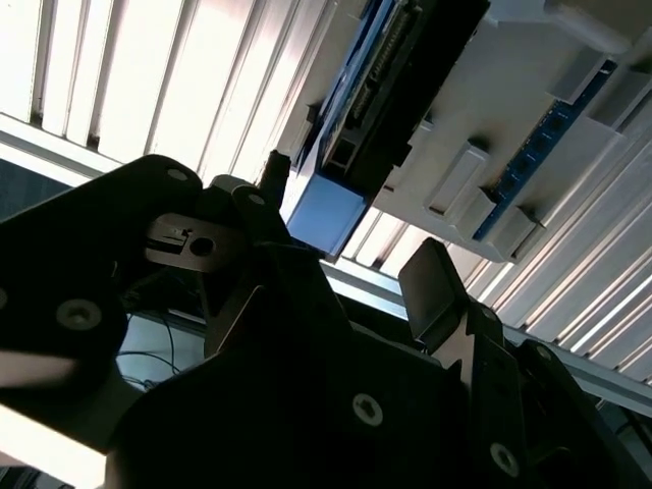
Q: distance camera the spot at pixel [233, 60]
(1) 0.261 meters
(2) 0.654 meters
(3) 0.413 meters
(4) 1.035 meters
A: (1) 0.261 meters
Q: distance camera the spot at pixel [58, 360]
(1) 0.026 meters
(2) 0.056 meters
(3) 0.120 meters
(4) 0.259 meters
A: (2) 0.056 meters
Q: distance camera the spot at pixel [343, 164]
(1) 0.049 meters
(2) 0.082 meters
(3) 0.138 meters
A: (3) 0.138 meters
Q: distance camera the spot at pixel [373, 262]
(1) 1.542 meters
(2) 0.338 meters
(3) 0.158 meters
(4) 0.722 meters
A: (2) 0.338 meters
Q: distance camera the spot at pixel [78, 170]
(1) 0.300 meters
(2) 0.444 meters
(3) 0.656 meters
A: (1) 0.300 meters
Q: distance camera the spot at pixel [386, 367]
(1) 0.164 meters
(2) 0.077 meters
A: (2) 0.077 meters
